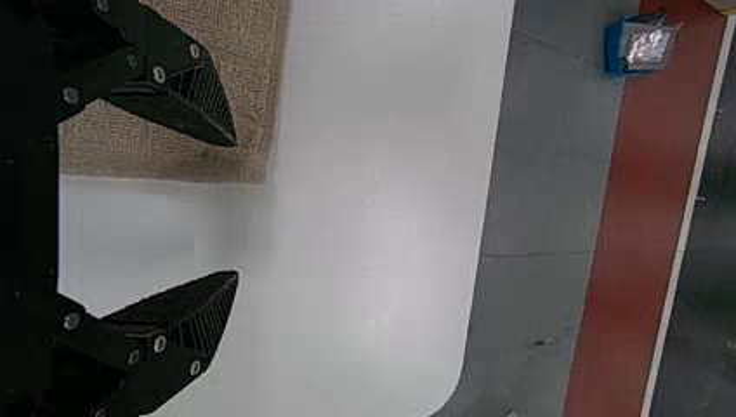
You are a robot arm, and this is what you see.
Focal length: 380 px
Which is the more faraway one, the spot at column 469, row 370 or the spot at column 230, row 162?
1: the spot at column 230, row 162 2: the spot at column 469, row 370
2

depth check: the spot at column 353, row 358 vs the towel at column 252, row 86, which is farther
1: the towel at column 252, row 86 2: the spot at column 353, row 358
2

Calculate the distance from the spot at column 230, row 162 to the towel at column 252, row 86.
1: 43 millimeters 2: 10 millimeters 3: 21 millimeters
1

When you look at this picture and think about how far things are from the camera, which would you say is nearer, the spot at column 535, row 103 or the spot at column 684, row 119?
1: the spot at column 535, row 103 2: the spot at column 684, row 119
1

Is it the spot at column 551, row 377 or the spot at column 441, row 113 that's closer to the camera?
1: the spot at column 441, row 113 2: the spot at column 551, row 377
1

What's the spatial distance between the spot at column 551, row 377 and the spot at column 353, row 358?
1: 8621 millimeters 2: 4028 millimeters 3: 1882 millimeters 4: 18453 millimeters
3

